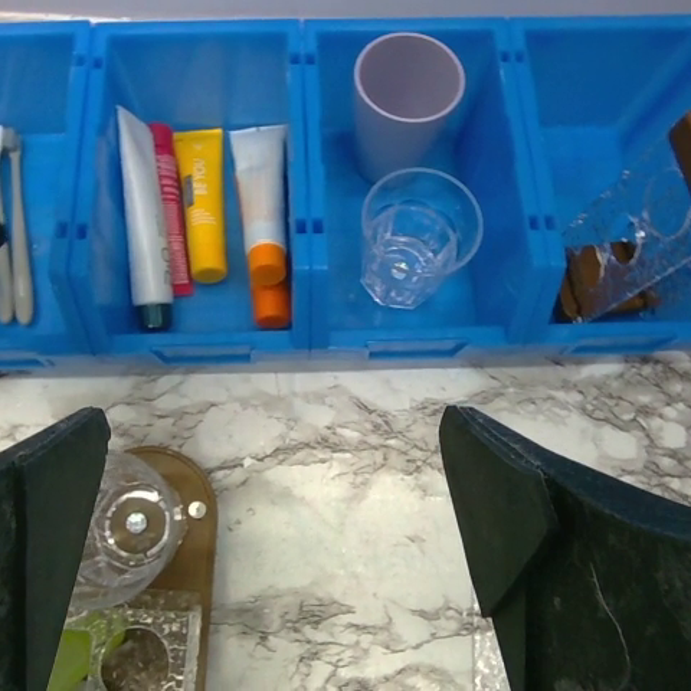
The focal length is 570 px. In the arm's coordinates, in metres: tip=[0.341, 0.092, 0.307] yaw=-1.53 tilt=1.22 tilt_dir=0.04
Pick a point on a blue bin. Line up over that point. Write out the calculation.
Blue bin: at (186, 75)
Where the gripper would land: (288, 500)
Gap right in the image ≈ -0.077 m
Gap up in the image ≈ 0.319 m
Image right, in the arm's axes = (cos(yaw), sin(yaw)) = (cos(-1.53), sin(-1.53)) = (0.041, -0.999)
Image up, in the arm's axes = (-sin(yaw), cos(yaw)) = (0.999, 0.041)
Move = gap right · image right + gap up · image up = -0.077 · (0.041, -0.999) + 0.319 · (0.999, 0.041) = (0.316, 0.090) m
New position = tip + move = (0.341, 0.092) + (0.316, 0.090) = (0.657, 0.182) m
Distance to move = √(0.316² + 0.090²) = 0.329 m
Lined up before moving (within 0.02 m)? 0.329 ≥ 0.02, so no
